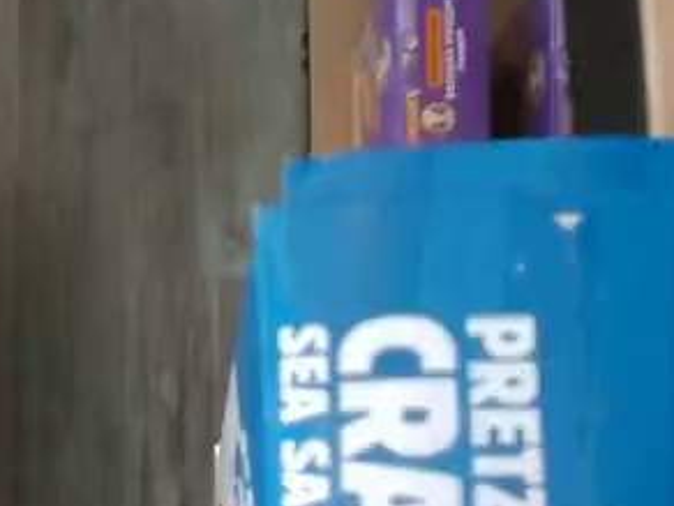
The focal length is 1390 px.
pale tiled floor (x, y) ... not in this picture
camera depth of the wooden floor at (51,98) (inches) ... 42.7
